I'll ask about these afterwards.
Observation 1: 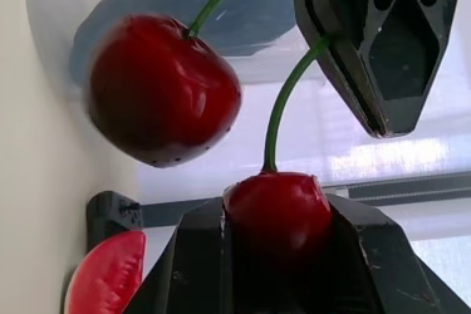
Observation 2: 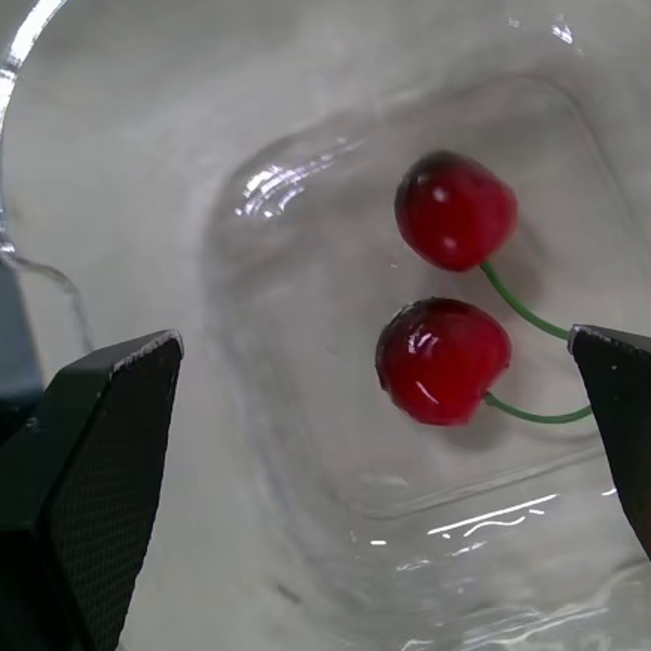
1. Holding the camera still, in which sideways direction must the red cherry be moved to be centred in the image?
Left
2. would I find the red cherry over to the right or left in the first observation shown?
Left
